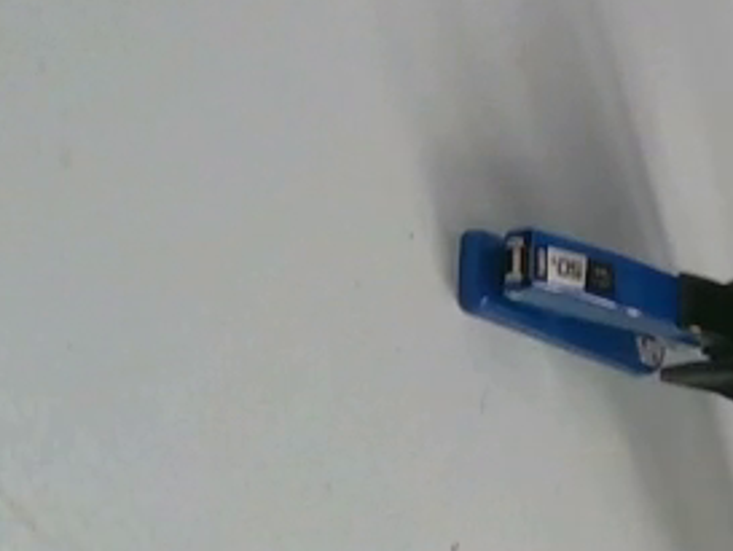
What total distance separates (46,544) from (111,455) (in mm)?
28

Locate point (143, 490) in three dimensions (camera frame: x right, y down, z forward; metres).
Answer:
(-0.059, 0.058, 0.290)

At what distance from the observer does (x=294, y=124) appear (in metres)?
0.35

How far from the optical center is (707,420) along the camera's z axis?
541 mm

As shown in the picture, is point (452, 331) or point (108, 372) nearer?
point (108, 372)

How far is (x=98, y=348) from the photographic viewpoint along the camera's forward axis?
287 millimetres

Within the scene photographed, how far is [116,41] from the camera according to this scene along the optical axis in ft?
1.00

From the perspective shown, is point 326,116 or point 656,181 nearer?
point 326,116

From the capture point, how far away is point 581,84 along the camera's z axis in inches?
18.92

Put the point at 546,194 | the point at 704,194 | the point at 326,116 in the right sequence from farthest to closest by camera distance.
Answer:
the point at 704,194, the point at 546,194, the point at 326,116

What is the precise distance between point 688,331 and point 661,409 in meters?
0.10

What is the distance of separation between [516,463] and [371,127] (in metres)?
0.14

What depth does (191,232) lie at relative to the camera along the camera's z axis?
0.31 metres

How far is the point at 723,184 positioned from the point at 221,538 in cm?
39.4

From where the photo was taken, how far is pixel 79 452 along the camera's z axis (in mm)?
278

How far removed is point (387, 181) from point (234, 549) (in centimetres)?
13.9

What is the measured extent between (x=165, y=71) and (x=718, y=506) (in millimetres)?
380

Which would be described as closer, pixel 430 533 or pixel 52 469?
pixel 52 469

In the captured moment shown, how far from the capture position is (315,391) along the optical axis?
1.112ft

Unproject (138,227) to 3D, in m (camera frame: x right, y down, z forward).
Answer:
(-0.060, -0.012, 0.301)

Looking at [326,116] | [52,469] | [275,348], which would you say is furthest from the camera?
[326,116]

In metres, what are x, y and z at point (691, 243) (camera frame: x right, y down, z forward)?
(0.173, -0.018, 0.549)

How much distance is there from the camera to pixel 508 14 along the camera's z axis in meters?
0.44
